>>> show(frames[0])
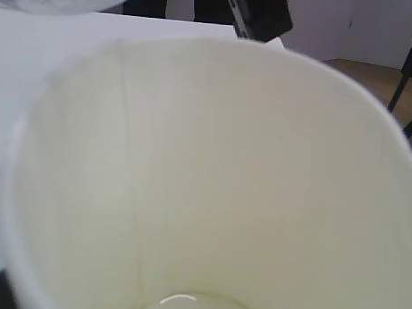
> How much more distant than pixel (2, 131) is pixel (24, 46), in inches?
4.4 in
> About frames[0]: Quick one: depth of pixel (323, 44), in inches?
85.3 in
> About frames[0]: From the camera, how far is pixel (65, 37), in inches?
18.2 in
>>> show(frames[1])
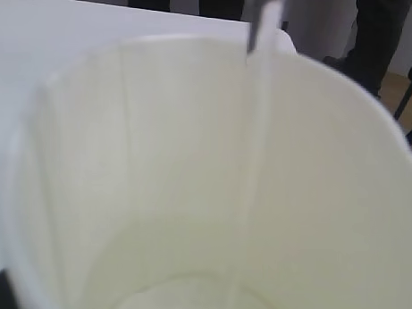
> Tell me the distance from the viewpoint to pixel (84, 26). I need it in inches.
18.3 in
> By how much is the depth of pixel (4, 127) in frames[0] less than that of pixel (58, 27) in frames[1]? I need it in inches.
5.0 in
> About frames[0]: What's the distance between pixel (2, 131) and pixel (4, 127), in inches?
0.2 in
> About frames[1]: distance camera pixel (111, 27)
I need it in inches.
18.6 in
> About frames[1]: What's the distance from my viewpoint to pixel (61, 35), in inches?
17.3 in
